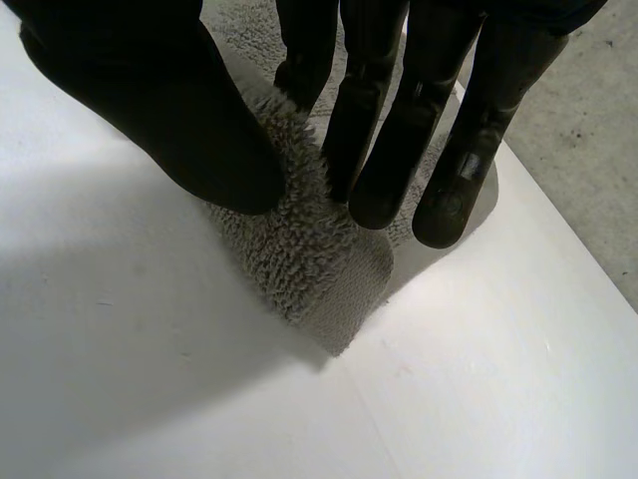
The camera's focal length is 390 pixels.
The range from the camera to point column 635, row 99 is 0.498 metres.
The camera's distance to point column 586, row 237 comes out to 0.547 metres.
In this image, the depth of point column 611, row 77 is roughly 0.510 metres.
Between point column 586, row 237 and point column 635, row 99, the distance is 0.185 metres.
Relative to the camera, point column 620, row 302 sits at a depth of 0.503 metres.
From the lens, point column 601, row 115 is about 0.522 metres away.
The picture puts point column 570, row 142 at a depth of 0.548 metres.
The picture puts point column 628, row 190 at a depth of 0.512 metres.
